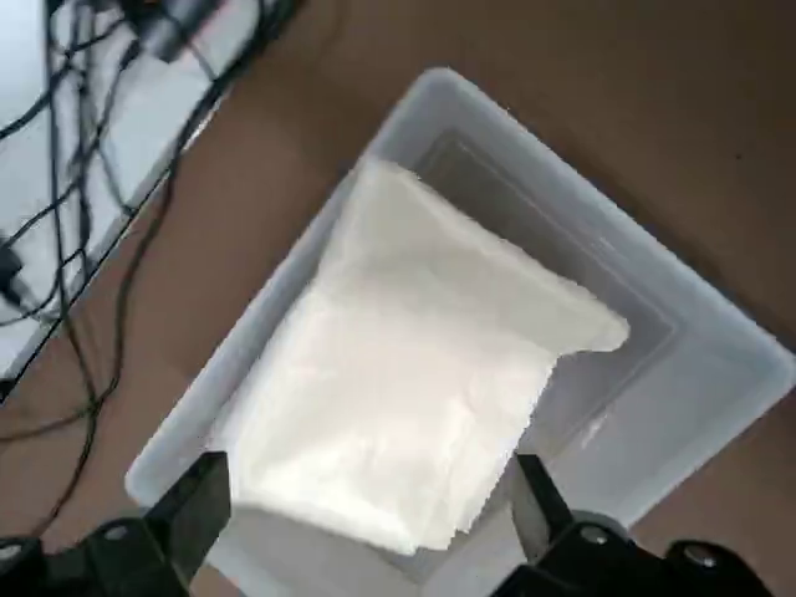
* **the box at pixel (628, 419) L/R of the gripper:** Right.
